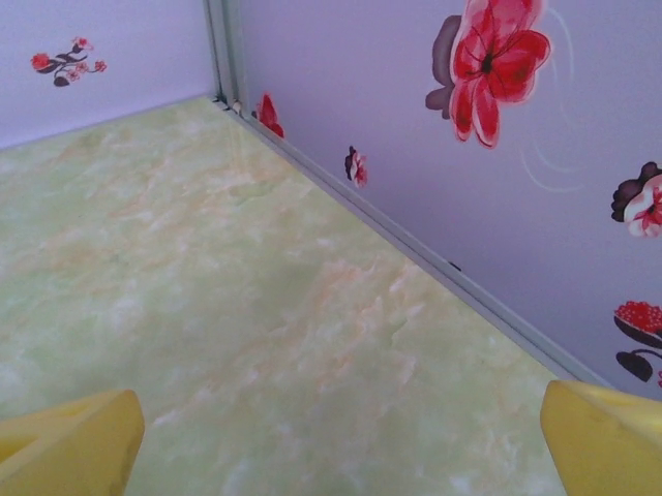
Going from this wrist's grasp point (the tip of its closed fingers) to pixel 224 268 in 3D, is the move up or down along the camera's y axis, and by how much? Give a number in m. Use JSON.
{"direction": "up", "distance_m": 0.021}

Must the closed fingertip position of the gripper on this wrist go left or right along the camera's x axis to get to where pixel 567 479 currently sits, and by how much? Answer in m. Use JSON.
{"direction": "right", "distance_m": 0.048}

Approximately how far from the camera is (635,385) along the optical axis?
0.293 metres

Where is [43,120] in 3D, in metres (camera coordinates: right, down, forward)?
(-0.330, -0.146, 0.453)

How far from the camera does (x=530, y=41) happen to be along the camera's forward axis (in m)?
0.257

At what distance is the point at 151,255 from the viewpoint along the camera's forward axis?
318 mm

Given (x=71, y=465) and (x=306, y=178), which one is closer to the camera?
(x=71, y=465)

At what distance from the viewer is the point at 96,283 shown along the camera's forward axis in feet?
0.969

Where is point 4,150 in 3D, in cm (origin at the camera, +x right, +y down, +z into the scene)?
(-33.9, -10.1, 41.0)

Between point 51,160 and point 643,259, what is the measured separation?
20.28 inches

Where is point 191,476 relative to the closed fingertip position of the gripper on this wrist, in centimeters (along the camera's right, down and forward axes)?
(-7.6, 8.3, 11.6)

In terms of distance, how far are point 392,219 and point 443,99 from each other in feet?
0.467

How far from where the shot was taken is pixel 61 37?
42.2cm

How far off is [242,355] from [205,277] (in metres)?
0.076

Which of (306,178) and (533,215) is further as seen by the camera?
(306,178)

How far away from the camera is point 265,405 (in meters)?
0.238

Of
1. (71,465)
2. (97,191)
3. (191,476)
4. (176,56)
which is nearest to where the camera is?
(71,465)

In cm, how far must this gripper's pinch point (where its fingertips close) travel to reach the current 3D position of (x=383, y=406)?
16.2

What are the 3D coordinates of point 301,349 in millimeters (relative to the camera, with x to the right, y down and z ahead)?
(-21, 67, 266)

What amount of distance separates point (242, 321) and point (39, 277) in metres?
0.159

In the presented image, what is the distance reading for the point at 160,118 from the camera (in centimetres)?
47.2

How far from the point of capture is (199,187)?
0.382 meters

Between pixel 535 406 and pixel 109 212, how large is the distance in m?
0.362

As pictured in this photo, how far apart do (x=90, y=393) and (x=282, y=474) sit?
0.125m

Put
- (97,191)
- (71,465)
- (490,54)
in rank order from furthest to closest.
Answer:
(97,191)
(490,54)
(71,465)

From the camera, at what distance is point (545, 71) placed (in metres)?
0.257

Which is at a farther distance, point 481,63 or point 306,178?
point 306,178
